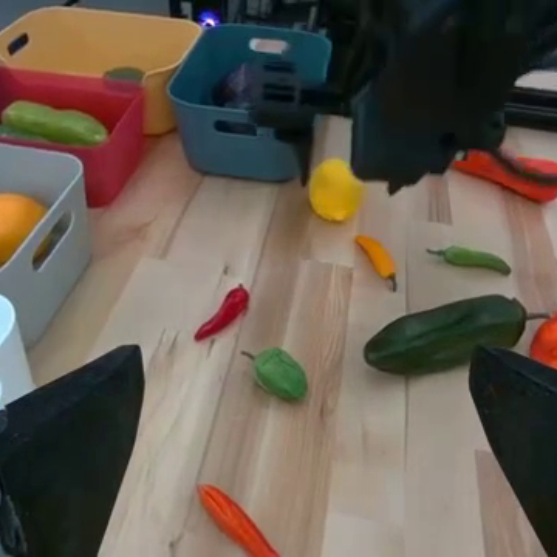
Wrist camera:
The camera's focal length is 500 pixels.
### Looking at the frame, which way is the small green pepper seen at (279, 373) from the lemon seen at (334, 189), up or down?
Down

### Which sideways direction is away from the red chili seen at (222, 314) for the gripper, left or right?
Right

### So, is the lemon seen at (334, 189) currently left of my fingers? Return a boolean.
False

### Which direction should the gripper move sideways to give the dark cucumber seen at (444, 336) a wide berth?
Left

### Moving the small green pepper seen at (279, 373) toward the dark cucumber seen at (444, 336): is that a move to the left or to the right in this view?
Right

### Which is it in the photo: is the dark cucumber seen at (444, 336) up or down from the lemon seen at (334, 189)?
Down

